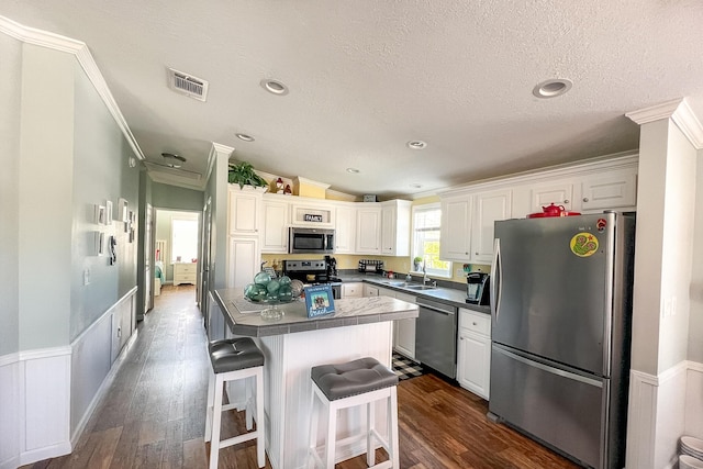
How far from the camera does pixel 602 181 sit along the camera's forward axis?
239cm

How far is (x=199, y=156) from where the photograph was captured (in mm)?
4254

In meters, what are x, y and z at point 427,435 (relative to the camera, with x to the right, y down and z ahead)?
(0.59, 1.56, 2.27)

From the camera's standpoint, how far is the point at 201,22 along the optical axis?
1.59 metres

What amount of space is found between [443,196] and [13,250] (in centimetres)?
380

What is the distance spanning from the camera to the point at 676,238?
192 centimetres

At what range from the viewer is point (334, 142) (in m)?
3.05

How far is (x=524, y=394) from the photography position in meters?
2.30

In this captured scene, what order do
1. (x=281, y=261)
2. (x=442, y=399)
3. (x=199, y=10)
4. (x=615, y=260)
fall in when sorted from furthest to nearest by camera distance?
(x=281, y=261) > (x=442, y=399) > (x=615, y=260) > (x=199, y=10)

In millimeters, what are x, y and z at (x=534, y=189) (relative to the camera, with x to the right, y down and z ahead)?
(1755, -432, 2814)

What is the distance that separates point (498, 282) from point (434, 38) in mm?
1938

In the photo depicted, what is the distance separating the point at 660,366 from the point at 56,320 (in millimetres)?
3868

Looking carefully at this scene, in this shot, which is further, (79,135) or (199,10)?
(79,135)

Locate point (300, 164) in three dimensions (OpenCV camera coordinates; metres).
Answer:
(-0.69, -0.94, 3.94)

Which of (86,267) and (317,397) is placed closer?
(317,397)

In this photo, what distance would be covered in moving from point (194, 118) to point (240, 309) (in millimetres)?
2098

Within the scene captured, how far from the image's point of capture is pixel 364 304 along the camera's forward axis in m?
2.05

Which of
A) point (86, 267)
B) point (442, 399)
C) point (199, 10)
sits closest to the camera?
point (199, 10)

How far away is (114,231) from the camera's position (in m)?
3.12

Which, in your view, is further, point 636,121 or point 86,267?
point 86,267

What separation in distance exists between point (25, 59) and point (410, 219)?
421 centimetres

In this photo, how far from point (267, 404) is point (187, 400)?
1181mm

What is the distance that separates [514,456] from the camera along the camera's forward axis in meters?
2.09
